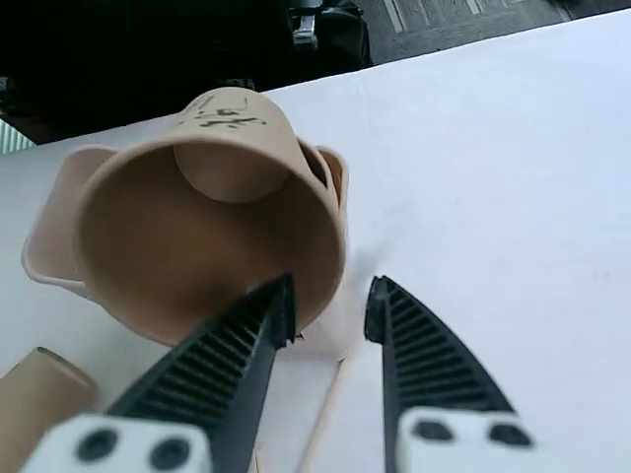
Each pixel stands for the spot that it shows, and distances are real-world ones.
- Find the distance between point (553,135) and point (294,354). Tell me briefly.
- ~0.281 m
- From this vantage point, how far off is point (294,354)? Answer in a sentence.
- The camera is 0.320 m from point (294,354).
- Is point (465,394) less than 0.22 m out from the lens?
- Yes.
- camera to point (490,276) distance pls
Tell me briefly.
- Close to 0.339 m.
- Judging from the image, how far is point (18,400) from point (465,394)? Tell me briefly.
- Looks like 0.308 m.
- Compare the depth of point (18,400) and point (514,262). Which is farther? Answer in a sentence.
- My answer is point (514,262).
